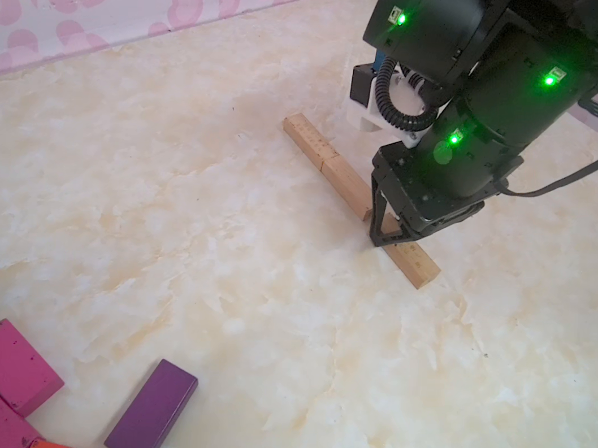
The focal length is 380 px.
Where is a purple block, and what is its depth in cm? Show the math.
Pixel: (143, 427)
Opposite edges: (132, 401), (172, 426)
Size in pixels = sqrt((172 - 132)^2 + (426 - 401)^2) = 47 px
Actual size: about 3.0 cm
Depth = focal length * actual size / size in pixels = 380 * 3.0 / 47 = 24.3 cm
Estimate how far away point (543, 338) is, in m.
0.350
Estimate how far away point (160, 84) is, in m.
0.458
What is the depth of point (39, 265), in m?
0.308
